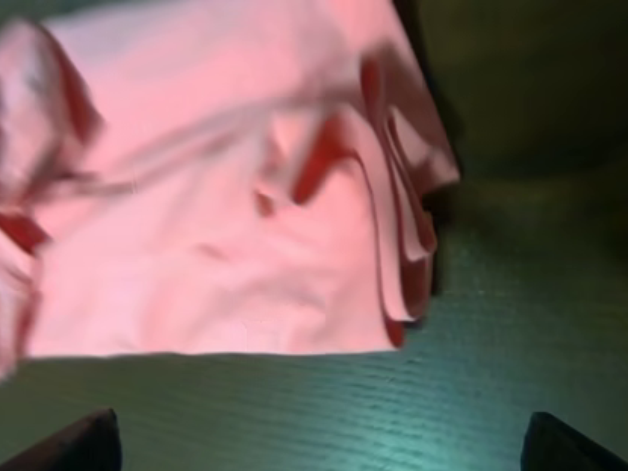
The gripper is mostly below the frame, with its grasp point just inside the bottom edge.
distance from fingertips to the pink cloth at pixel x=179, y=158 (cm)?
Approx. 14.4 centimetres

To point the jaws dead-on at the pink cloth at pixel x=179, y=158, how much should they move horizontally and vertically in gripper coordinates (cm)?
Left 5.8 centimetres, up 3.0 centimetres

